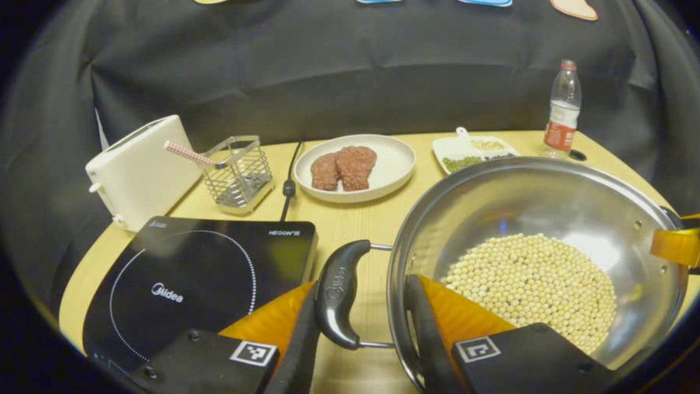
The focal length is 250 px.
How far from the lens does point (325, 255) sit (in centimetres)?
29.7

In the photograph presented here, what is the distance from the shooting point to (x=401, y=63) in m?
0.442

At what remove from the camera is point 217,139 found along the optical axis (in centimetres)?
60.2

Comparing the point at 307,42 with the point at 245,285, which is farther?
the point at 307,42

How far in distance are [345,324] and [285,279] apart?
4.42 inches

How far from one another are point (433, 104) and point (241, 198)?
0.447m

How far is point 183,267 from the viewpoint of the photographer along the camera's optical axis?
0.725ft

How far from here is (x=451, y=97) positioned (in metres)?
0.471

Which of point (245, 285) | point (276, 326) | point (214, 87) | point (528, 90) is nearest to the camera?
point (276, 326)

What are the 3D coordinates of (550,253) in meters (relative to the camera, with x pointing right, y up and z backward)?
(0.206, -0.074, -0.190)

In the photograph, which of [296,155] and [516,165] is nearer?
[516,165]

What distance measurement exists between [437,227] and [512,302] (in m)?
0.107

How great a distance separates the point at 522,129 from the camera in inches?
19.60

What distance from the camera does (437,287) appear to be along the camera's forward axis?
12.8 centimetres

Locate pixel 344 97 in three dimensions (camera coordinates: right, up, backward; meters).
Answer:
(-0.015, 0.251, -0.508)

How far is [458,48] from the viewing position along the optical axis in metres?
0.398

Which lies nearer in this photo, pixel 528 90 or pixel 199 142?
pixel 528 90

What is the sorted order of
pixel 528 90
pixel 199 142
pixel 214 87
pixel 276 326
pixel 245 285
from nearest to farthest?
pixel 276 326 < pixel 245 285 < pixel 528 90 < pixel 214 87 < pixel 199 142

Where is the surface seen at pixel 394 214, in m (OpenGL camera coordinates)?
(0.062, -0.029, -0.343)

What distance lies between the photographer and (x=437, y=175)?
0.402 metres

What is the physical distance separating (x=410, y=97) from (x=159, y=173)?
559 mm

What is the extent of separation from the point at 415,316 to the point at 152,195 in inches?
19.02

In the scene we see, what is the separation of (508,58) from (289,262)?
23.97 inches
